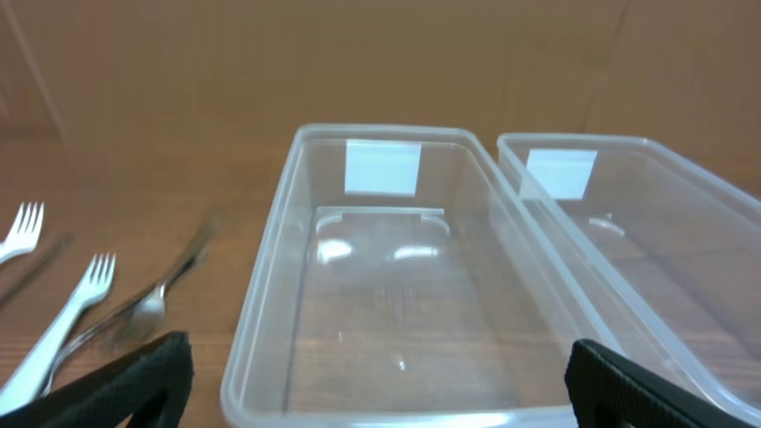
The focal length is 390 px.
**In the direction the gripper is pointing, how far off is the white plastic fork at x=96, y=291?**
7.4 in.

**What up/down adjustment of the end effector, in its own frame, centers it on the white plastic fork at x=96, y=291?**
Down 5.0 in.

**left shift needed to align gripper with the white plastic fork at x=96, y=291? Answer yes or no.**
Yes.

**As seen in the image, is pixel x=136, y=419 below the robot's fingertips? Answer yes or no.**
Yes.

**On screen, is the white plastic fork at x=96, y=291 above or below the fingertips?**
Above.

